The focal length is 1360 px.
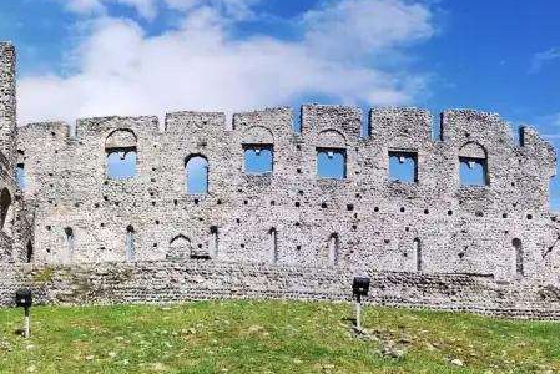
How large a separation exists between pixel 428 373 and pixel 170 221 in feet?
99.6

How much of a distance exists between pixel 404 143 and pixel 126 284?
2437 centimetres

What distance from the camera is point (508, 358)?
117ft

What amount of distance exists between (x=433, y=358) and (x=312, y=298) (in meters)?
7.72

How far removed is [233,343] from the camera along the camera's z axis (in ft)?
116

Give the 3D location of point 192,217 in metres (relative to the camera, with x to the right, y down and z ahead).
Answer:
(-3.95, 1.38, 62.44)

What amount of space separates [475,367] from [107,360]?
9.24m

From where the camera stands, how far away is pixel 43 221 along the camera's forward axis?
63.2 meters

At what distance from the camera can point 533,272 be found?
6215 cm

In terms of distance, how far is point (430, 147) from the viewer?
63.3m

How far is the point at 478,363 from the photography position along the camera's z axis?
35135 millimetres

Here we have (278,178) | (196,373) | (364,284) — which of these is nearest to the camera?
(196,373)

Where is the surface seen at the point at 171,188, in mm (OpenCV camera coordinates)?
(-4935, 79, 62693)

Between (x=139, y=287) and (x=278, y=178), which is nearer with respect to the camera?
(x=139, y=287)

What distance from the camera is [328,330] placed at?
37251 mm

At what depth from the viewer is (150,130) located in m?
63.2

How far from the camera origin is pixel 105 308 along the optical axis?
4032 cm

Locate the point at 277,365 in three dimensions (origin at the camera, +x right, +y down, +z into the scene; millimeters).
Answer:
(-52, 4310, 33008)

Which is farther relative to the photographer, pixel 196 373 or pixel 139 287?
pixel 139 287

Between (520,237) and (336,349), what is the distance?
1166 inches

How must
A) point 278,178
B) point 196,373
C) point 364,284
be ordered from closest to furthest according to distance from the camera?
point 196,373, point 364,284, point 278,178

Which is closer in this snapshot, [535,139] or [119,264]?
[119,264]

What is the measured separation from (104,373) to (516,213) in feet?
113
